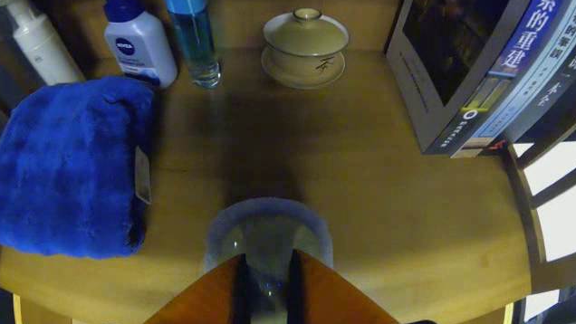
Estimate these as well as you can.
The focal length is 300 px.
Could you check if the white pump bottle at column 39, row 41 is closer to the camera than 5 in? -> no
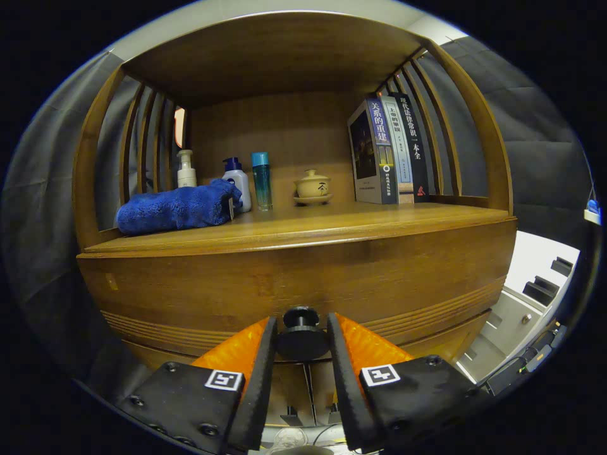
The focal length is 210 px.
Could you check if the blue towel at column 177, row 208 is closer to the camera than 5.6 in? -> no
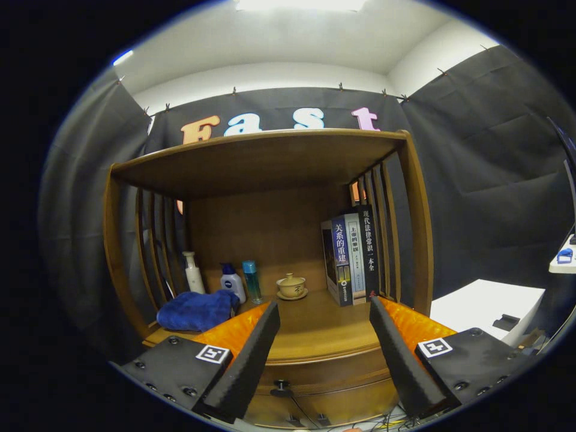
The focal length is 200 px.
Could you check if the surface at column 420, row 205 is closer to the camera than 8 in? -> no
